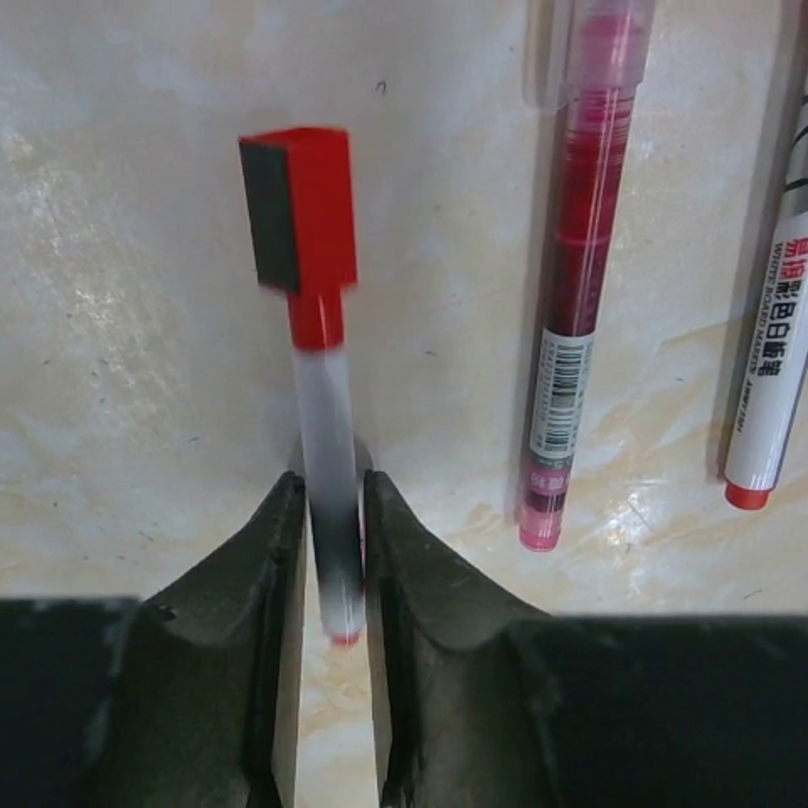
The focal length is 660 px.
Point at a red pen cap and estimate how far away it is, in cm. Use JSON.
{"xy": [297, 169], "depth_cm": 9.3}
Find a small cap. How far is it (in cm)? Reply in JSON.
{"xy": [741, 497], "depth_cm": 15.1}
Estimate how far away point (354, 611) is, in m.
0.137
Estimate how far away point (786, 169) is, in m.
0.114
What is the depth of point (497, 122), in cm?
11.0
